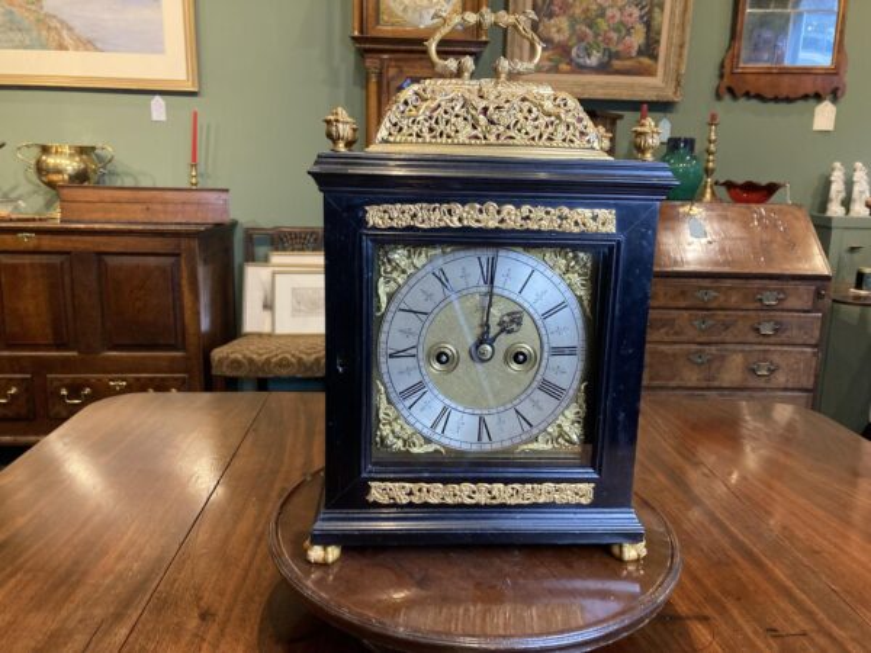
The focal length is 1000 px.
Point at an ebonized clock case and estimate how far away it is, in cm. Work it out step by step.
Location: (606, 344)
Edges: (458, 541), (507, 158)
Span in pixels = sqrt((507 - 458)**2 + (541 - 158)**2) = 386 px
Actual span ~ 30.7 cm
Distance = focal length * actual span / span in pixels = 1000 * 30.7 / 386 = 79.5 cm
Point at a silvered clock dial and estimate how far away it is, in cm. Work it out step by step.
Location: (481, 347)
Edges: (383, 386), (581, 308)
Span in pixels = sqrt((581 - 383)**2 + (386 - 308)**2) = 213 px
Actual span ~ 17.1 cm
Distance = focal length * actual span / span in pixels = 1000 * 17.1 / 213 = 80.3 cm
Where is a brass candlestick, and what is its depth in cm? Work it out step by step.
Location: (710, 164)
Edges: (707, 200), (714, 113)
Span in pixels = sqrt((714 - 707)**2 + (200 - 113)**2) = 87 px
Actual span ~ 23.0 cm
Distance = focal length * actual span / span in pixels = 1000 * 23.0 / 87 = 264.4 cm
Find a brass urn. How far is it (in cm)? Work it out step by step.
Location: (67, 163)
Edges: (16, 155), (109, 163)
Span in pixels = sqrt((109 - 16)**2 + (163 - 155)**2) = 93 px
Actual span ~ 24.1 cm
Distance = focal length * actual span / span in pixels = 1000 * 24.1 / 93 = 259.1 cm
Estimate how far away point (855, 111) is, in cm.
283.1
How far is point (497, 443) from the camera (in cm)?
81.8
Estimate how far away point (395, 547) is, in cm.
81.5
